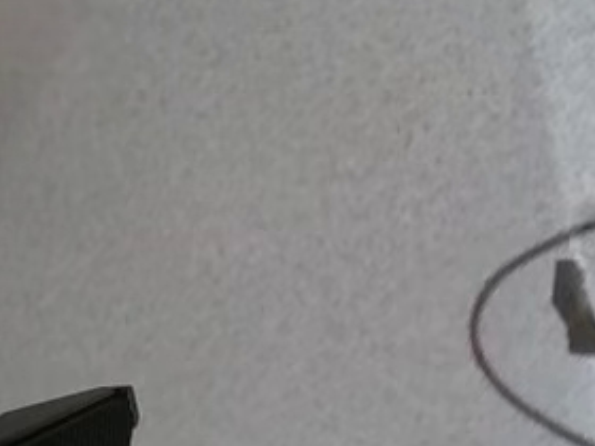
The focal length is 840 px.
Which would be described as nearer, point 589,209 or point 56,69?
point 589,209

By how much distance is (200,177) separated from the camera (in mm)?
626

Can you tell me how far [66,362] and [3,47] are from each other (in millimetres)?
263

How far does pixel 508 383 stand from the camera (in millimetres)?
504

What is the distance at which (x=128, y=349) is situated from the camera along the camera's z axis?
0.65 m

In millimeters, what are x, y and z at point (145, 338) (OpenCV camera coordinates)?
(-114, 89, 641)

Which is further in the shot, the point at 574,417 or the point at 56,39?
the point at 56,39

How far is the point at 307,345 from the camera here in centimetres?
57.4

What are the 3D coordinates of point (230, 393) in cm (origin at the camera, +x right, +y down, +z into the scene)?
(-4.8, 12.4, 60.1)

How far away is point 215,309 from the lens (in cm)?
61.2

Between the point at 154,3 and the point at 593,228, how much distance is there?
36.6cm

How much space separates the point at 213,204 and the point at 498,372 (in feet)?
0.79

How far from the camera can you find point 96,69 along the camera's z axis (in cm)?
68.0

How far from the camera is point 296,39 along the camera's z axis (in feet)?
1.95

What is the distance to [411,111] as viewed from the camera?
1.804 ft

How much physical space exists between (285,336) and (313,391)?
4.3 cm

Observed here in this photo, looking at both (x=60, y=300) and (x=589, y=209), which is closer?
(x=589, y=209)

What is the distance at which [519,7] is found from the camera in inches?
20.50

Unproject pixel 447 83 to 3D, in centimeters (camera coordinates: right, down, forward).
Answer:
(9.6, -8.8, 53.9)

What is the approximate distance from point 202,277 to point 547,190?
0.841ft

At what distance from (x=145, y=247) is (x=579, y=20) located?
13.64 inches
